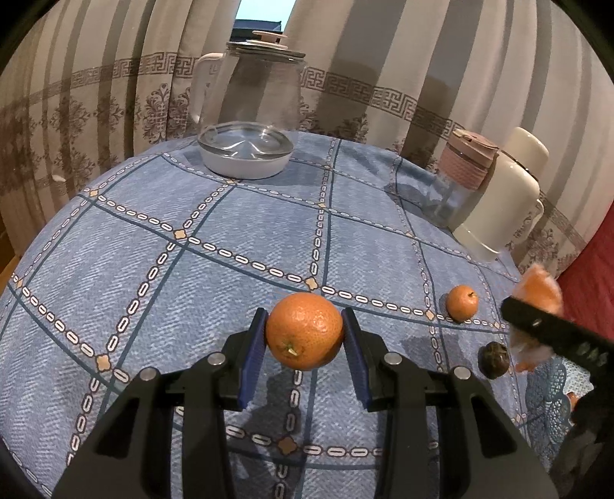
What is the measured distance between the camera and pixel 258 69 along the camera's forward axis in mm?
225

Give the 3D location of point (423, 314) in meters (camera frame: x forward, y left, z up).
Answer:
(0.210, -0.120, -0.061)

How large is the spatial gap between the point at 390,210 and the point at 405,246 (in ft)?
0.294

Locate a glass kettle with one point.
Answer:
(250, 111)

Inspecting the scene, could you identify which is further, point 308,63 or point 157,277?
point 308,63

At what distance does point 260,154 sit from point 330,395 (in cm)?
29.9

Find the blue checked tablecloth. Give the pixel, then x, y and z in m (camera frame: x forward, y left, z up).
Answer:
[230, 238], at (0.213, 0.069, 0.014)

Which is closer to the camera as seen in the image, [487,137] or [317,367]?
[317,367]

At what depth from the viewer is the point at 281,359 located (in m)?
0.104

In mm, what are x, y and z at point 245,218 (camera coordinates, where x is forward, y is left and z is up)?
(238, 61, 35)

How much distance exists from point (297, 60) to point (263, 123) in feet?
0.396

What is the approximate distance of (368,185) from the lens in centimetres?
39.2

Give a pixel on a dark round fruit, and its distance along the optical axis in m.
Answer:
(494, 360), 0.164 m

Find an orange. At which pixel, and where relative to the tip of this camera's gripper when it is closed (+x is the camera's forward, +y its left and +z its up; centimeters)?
(304, 331), offset (-3.1, 0.0, 0.1)

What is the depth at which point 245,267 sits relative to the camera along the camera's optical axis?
0.195 m

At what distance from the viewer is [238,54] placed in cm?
20.2

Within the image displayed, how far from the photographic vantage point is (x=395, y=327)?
0.630ft

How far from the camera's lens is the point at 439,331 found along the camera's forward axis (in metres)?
0.199

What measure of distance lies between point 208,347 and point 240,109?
0.310 meters

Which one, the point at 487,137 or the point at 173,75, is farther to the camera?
the point at 487,137

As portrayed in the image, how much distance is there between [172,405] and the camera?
0.204 ft
